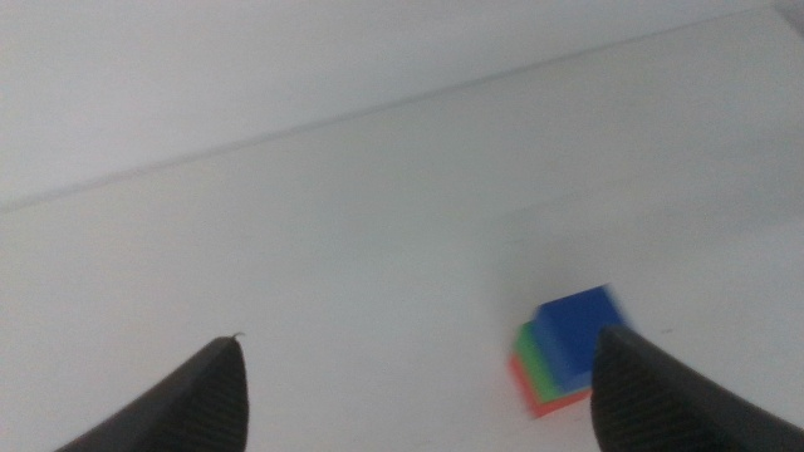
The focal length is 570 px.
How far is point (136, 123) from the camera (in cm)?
57.5
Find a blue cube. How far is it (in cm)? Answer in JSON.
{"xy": [570, 319], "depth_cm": 41.6}
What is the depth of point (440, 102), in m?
0.671
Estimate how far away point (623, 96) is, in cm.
65.6
